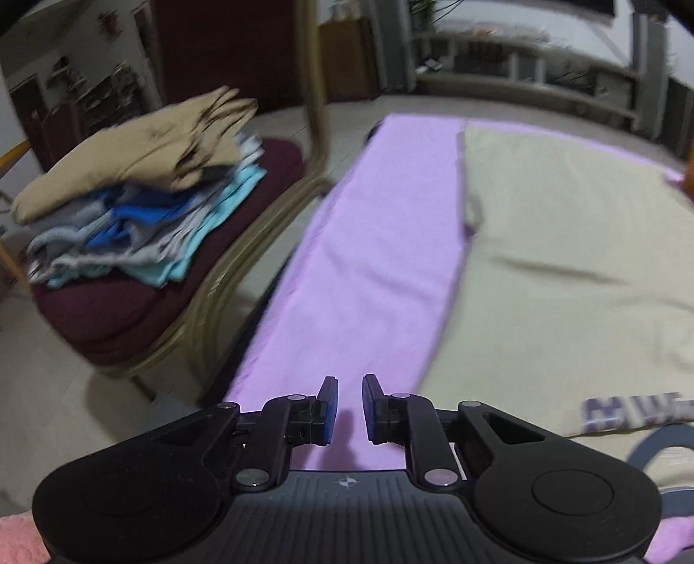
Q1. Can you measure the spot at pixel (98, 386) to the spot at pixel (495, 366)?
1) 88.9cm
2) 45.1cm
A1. 1

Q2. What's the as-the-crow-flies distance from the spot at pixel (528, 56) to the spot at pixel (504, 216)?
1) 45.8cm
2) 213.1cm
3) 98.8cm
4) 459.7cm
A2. 2

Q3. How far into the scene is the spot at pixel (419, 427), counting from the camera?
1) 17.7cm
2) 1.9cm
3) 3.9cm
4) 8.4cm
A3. 4

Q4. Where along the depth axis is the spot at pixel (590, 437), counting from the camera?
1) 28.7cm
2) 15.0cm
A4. 2

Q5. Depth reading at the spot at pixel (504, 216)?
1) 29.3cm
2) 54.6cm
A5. 1

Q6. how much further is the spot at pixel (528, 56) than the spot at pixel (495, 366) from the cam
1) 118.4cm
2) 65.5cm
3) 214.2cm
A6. 1

